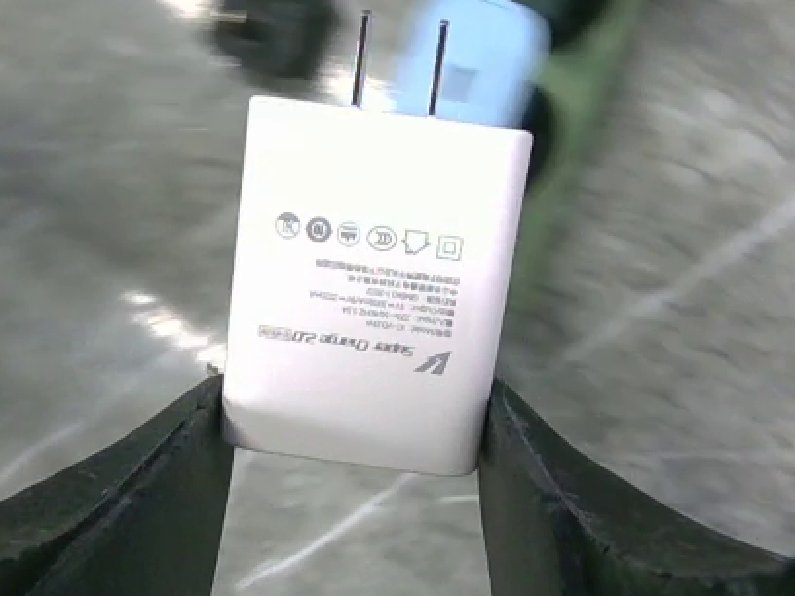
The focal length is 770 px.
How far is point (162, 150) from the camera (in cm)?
26.5
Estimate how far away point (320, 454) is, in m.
0.13
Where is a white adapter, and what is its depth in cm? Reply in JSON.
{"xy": [377, 228], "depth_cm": 12.0}
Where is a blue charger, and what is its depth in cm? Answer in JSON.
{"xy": [497, 37], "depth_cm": 17.2}
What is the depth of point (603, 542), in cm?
7.2
